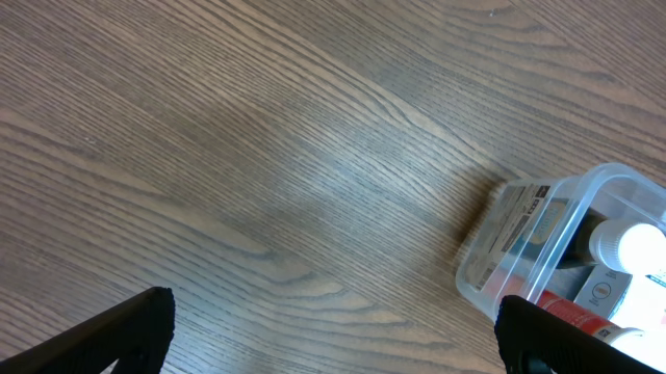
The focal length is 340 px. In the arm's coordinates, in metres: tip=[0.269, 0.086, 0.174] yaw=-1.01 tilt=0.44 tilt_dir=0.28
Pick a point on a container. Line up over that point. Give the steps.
Container: at (514, 255)
Going straight down, the gripper lands at: (303, 222)
Error right in the picture ≈ 0.137 m
Error up in the picture ≈ -0.014 m
Picture right, in the arm's axes = (cos(yaw), sin(yaw)) = (cos(-1.01), sin(-1.01)) = (0.532, -0.847)
Picture up, in the arm's axes = (-sin(yaw), cos(yaw)) = (0.847, 0.532)
Move = error right × picture right + error up × picture up = 0.137 × (0.532, -0.847) + (-0.014) × (0.847, 0.532) = (0.061, -0.123) m
New position = tip + move = (0.269, 0.086) + (0.061, -0.123) = (0.330, -0.037) m
Distance to move = √(0.061² + (-0.123)²) = 0.137 m
Lined up to begin with (within 0.02 m)? 0.137 ≥ 0.02, so no
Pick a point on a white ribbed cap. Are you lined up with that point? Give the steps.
White ribbed cap: at (628, 242)
Going straight down, the gripper lands at: (303, 222)
Error right in the picture ≈ 0.172 m
Error up in the picture ≈ 0.002 m
Picture right, in the arm's axes = (cos(yaw), sin(yaw)) = (cos(-1.01), sin(-1.01)) = (0.532, -0.847)
Picture up, in the arm's axes = (-sin(yaw), cos(yaw)) = (0.847, 0.532)
Move = error right × picture right + error up × picture up = 0.172 × (0.532, -0.847) + 0.002 × (0.847, 0.532) = (0.093, -0.145) m
New position = tip + move = (0.269, 0.086) + (0.093, -0.145) = (0.362, -0.059) m
Distance to move = √(0.093² + (-0.145)²) = 0.172 m
Lined up (within 0.02 m)? 0.172 ≥ 0.02, so no
